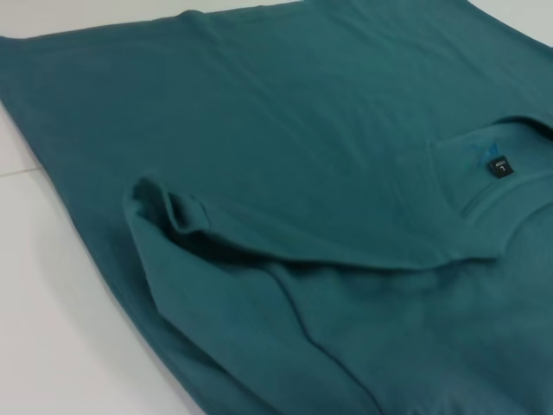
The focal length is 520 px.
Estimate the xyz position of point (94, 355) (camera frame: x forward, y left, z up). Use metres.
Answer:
(0.233, 0.077, -0.064)

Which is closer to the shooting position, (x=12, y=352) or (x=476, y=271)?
(x=12, y=352)

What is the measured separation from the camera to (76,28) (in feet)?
1.456

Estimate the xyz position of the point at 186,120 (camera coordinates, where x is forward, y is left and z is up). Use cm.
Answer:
(37.0, 5.9, 6.3)

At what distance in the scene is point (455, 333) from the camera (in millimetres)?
273

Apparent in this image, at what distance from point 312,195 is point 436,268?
0.085 meters

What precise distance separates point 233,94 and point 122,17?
0.147 m

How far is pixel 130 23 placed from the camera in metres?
0.462

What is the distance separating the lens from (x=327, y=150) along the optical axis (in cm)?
36.6

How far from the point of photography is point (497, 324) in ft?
0.914

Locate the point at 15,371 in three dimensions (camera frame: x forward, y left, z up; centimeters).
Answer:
(22.3, 10.7, -6.8)

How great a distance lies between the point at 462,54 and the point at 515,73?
5.2 cm

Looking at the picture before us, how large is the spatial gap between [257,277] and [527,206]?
0.651 ft

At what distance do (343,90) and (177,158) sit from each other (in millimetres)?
165

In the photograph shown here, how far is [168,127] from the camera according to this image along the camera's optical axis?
0.361 meters

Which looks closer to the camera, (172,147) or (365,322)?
(365,322)

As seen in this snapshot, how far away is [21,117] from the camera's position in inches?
13.61

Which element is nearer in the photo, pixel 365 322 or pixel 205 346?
pixel 205 346

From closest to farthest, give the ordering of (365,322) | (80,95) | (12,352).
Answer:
(12,352)
(365,322)
(80,95)

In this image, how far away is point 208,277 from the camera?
25.9 centimetres

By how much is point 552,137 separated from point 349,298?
252 mm

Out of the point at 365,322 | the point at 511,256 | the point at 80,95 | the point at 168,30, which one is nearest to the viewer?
the point at 365,322

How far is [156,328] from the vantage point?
9.60 inches
